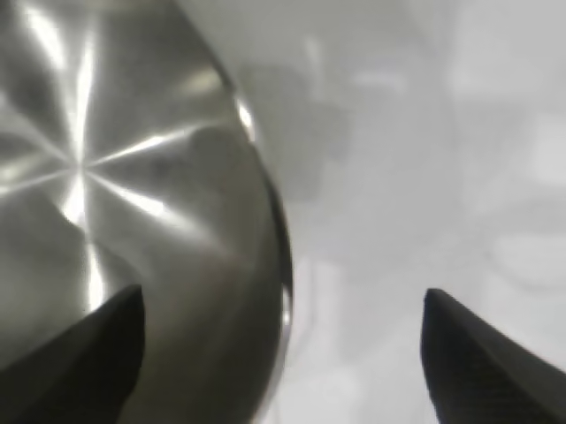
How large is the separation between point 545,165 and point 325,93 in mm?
98

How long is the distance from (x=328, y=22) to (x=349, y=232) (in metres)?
0.096

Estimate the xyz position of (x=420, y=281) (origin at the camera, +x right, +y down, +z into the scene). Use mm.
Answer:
(66, 39, 224)

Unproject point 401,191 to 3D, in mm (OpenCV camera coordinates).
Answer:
(53, -5, 209)

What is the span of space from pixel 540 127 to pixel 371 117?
0.224ft

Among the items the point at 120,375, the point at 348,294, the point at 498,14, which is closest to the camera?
the point at 120,375

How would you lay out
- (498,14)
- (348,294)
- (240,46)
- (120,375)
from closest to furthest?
(120,375) < (498,14) < (240,46) < (348,294)

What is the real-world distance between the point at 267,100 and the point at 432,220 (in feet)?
0.309

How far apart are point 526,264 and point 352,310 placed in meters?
0.085

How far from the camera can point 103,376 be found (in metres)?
0.097

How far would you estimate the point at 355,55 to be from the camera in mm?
191

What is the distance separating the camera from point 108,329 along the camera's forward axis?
0.323 ft

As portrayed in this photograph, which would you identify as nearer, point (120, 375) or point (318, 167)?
point (120, 375)

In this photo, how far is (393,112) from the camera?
0.646 ft

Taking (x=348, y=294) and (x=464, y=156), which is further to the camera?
(x=348, y=294)

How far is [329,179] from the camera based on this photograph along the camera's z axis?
8.39 inches

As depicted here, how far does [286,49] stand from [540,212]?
132 mm

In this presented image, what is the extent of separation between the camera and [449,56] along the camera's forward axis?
185mm

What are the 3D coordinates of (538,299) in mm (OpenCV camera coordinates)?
(119, 46, 217)

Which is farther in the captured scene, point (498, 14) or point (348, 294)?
point (348, 294)

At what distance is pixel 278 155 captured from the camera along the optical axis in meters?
0.213

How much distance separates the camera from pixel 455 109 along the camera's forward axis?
0.630 feet

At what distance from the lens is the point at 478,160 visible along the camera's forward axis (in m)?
0.198
